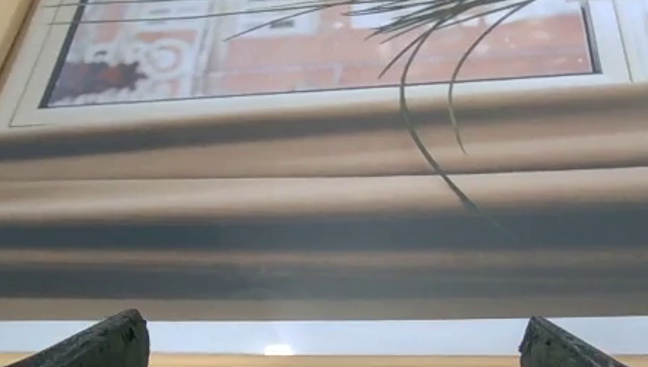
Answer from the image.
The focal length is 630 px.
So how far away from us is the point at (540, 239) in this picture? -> Approximately 23.1 cm.
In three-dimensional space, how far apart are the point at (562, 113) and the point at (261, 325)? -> It's about 15.1 cm.
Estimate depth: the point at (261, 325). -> It's 23.4 cm away.
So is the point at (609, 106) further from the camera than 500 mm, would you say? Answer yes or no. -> no
